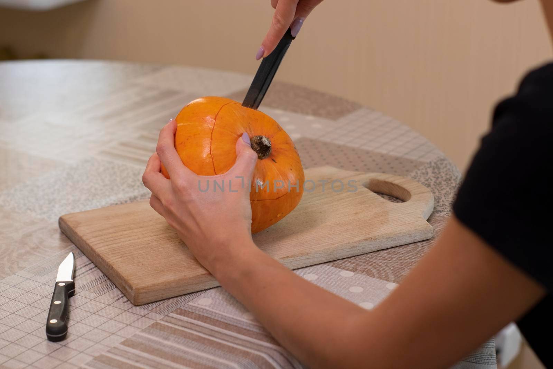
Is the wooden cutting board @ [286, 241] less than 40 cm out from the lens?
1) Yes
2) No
2) No

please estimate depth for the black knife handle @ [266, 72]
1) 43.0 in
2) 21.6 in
1) 43.0 in

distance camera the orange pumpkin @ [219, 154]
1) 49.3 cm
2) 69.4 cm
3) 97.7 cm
3) 97.7 cm

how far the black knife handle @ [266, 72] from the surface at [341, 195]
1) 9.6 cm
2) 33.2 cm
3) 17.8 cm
3) 17.8 cm

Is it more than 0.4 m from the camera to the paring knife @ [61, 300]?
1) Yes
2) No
1) Yes

